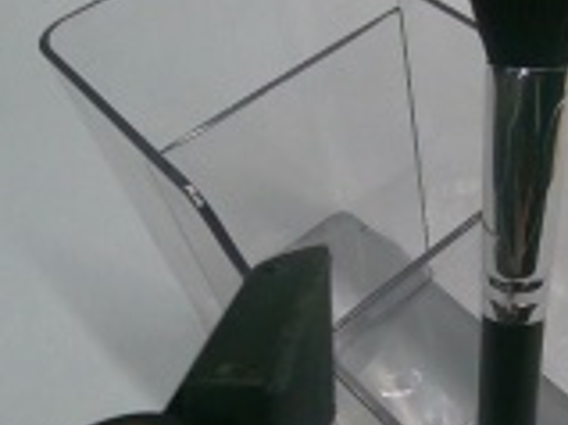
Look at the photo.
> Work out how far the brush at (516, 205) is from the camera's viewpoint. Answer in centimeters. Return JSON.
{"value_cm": 10.0}
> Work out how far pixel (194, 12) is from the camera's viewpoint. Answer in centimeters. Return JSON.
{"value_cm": 18.1}
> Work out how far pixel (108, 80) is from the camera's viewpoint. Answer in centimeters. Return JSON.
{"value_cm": 17.7}
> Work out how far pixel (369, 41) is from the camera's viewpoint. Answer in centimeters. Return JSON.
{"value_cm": 16.0}
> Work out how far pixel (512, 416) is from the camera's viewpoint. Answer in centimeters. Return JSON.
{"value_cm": 13.9}
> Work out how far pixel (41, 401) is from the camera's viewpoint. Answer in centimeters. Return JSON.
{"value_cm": 23.4}
